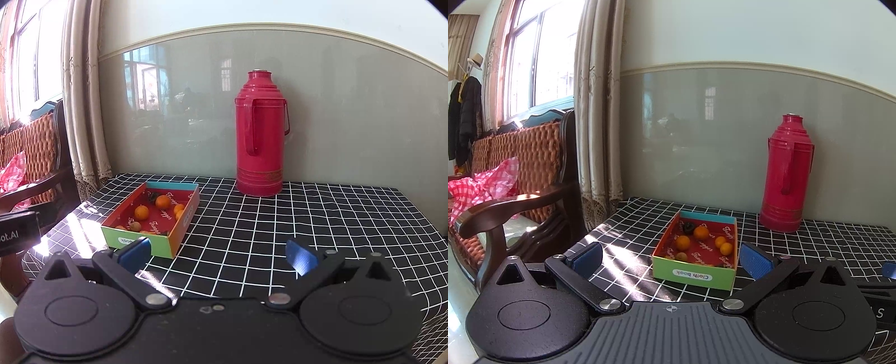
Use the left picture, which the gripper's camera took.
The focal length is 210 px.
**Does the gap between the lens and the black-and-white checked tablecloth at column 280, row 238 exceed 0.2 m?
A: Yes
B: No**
A

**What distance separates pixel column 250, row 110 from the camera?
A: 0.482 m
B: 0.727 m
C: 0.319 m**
A

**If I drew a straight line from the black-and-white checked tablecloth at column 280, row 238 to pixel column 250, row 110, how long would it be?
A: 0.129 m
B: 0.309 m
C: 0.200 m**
B

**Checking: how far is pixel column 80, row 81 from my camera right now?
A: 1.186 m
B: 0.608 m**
B

